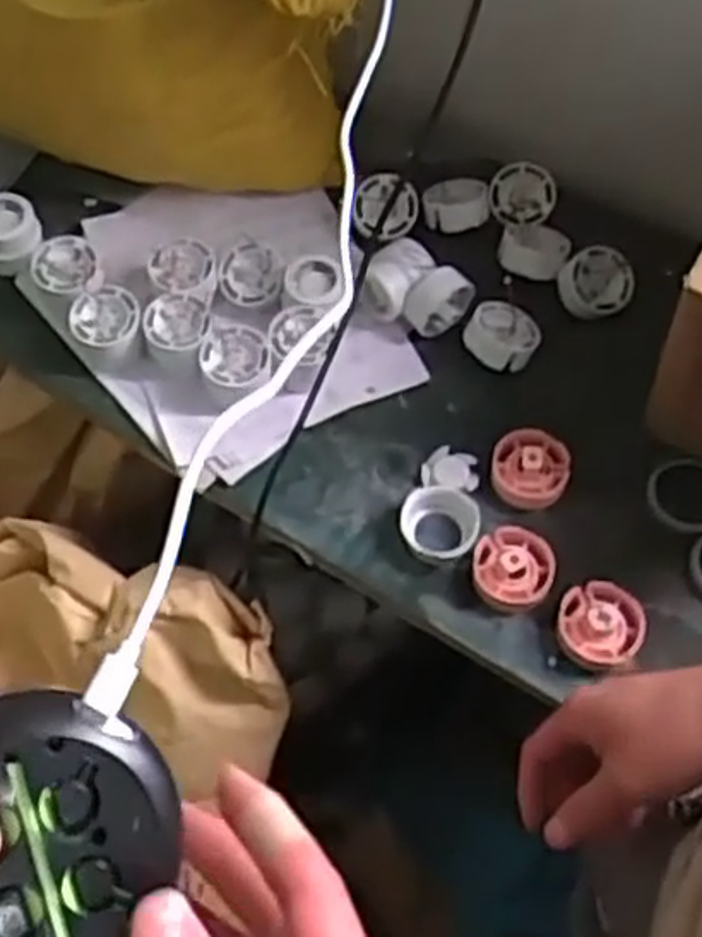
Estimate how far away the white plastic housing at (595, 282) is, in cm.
86.3
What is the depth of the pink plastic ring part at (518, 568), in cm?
76.4
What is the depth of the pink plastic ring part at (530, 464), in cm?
79.9
